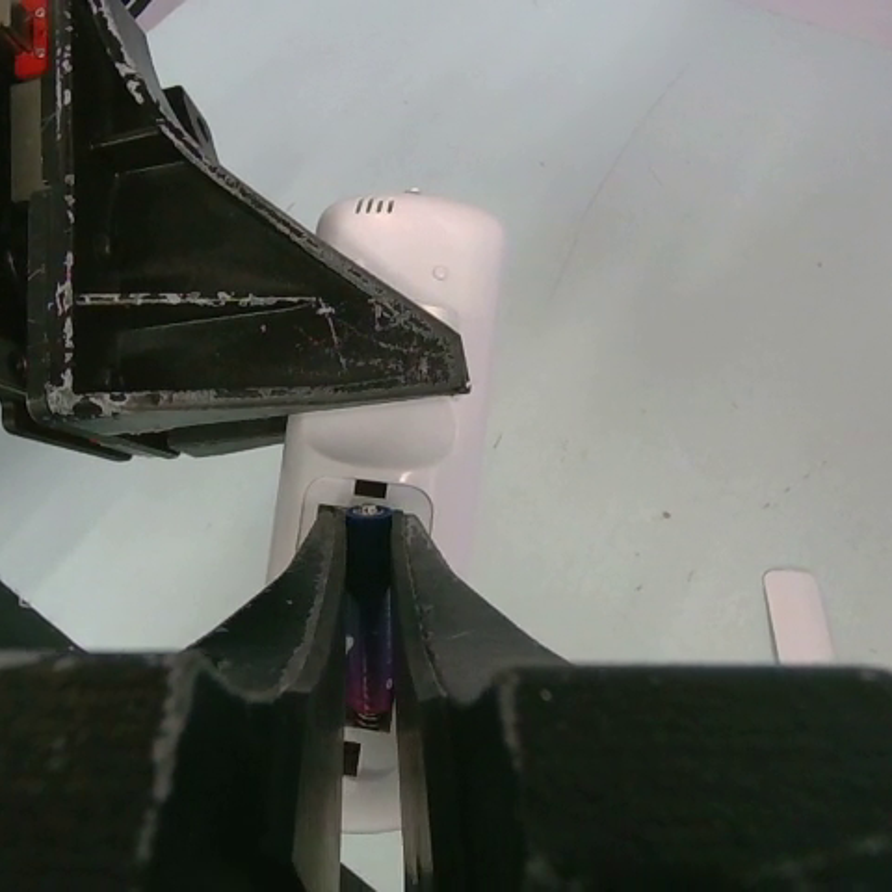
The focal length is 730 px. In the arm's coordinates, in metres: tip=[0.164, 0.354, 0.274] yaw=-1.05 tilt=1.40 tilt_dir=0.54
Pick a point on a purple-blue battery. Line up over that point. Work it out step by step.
Purple-blue battery: at (370, 521)
Where the gripper would land: (370, 532)
Error right in the picture ≈ 0.002 m
Error up in the picture ≈ -0.001 m
Picture right, in the arm's axes = (cos(yaw), sin(yaw)) = (cos(-1.05), sin(-1.05)) = (0.498, -0.867)
Picture up, in the arm's axes = (-sin(yaw), cos(yaw)) = (0.867, 0.498)
Move = error right · picture right + error up · picture up = 0.002 · (0.498, -0.867) + (-0.001) · (0.867, 0.498) = (0.000, -0.002) m
New position = tip + move = (0.164, 0.354) + (0.000, -0.002) = (0.164, 0.352) m
Length of the move = √(0.000² + (-0.002)²) = 0.002 m
Lined up to begin with (within 0.02 m)? 0.002 < 0.02, so yes
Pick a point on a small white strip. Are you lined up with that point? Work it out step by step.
Small white strip: at (790, 590)
Where the gripper would land: (370, 532)
Error right in the picture ≈ 0.194 m
Error up in the picture ≈ 0.064 m (measured in the arm's xy plane; from this camera angle, the point appears below the landing spot)
Picture right, in the arm's axes = (cos(yaw), sin(yaw)) = (cos(-1.05), sin(-1.05)) = (0.498, -0.867)
Picture up, in the arm's axes = (-sin(yaw), cos(yaw)) = (0.867, 0.498)
Move = error right · picture right + error up · picture up = 0.194 · (0.498, -0.867) + 0.064 · (0.867, 0.498) = (0.152, -0.136) m
New position = tip + move = (0.164, 0.354) + (0.152, -0.136) = (0.316, 0.218) m
Length of the move = √(0.152² + (-0.136)²) = 0.204 m
Lined up (within 0.02 m)? 0.204 ≥ 0.02, so no
